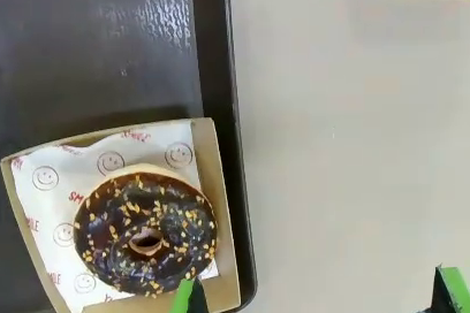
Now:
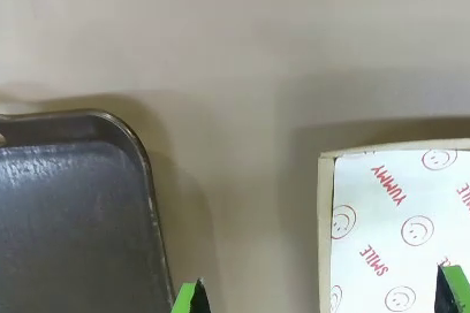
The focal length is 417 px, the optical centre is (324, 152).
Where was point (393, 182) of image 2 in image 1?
out of view
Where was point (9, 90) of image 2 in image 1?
out of view
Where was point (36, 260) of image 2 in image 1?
out of view
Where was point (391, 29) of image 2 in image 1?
out of view
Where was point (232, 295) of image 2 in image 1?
out of view
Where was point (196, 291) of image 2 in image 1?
on the gripper
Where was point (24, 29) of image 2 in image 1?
out of view
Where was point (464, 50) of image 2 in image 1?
out of view
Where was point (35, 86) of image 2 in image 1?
out of view
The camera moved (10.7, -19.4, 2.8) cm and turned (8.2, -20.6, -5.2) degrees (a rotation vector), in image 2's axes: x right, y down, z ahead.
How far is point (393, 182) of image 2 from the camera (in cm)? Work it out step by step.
In image 1: out of view, so can't triangulate
Estimated depth ≈ 20.7 cm
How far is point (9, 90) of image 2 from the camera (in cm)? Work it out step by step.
In image 1: out of view, so can't triangulate
Estimated depth ≈ 18.9 cm
